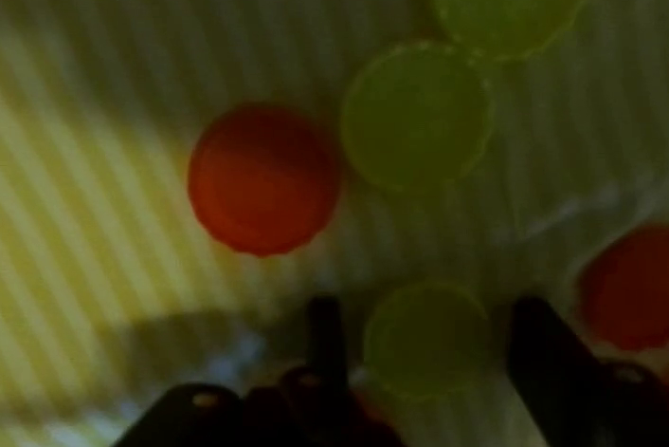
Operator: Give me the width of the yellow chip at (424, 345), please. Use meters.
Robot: ~0.031 m
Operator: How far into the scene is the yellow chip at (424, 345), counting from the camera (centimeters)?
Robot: ~16.2 cm
